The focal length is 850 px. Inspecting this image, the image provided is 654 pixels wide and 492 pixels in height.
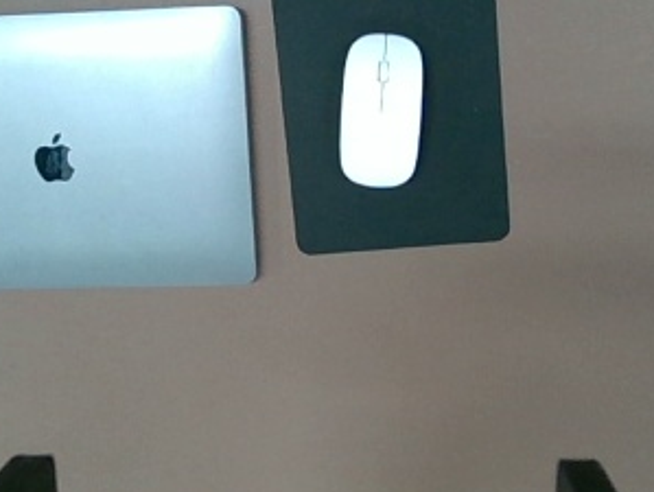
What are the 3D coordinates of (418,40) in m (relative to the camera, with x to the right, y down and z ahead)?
(0.068, -0.152, 0.615)

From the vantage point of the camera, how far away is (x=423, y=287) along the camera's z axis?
2.171 feet

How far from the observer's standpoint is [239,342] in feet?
2.24

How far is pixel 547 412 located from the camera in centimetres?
67.9

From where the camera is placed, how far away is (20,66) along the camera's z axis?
63.6 centimetres

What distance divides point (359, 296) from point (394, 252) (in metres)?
0.04

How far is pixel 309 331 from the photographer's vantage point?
0.68 m

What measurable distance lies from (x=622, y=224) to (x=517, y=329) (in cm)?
11.4

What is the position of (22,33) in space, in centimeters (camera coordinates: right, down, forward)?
(-22.7, -15.9, 63.0)

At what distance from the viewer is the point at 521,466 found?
69.2 cm

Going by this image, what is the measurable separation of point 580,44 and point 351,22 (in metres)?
0.17

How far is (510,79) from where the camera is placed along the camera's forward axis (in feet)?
2.03

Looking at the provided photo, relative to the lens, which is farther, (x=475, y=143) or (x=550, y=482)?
(x=550, y=482)

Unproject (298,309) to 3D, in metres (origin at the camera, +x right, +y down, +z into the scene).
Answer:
(-0.022, 0.049, 0.673)

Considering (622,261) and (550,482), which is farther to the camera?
(550,482)

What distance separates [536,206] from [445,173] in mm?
74

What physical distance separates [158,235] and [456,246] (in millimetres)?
229

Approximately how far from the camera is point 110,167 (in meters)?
0.65

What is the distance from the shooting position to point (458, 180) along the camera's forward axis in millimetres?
639

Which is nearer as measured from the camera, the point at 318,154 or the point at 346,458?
the point at 318,154

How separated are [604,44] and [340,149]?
21.1 centimetres
